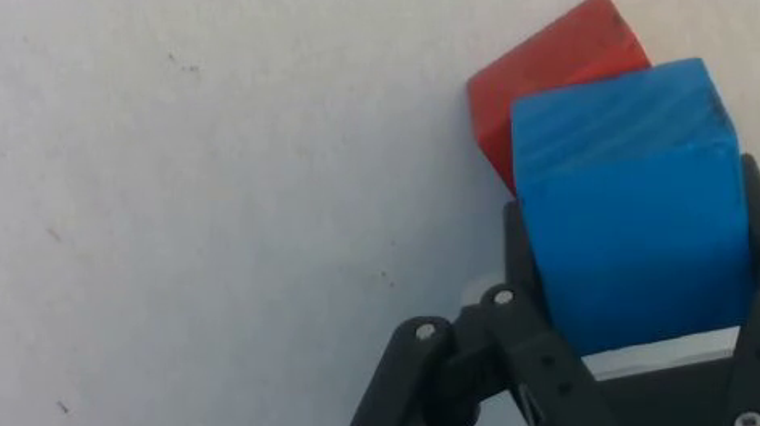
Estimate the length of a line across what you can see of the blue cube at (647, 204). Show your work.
True size ≈ 4.3 cm
Endpoints: (528, 229), (741, 186)
Size in the image = √((741 - 528)² + (229 - 186)²) = 217 px
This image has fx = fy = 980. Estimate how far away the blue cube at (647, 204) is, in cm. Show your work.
Depth = focal length × true size / size in the image = 980 × 4.3 / 217 = 19.4 cm
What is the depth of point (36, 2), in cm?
27.6
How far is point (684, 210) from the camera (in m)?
0.19
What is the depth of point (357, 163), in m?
0.31
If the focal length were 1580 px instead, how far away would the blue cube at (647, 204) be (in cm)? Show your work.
Depth = focal length × true size / size in the image = 1580 × 4.3 / 217 = 31.3 cm
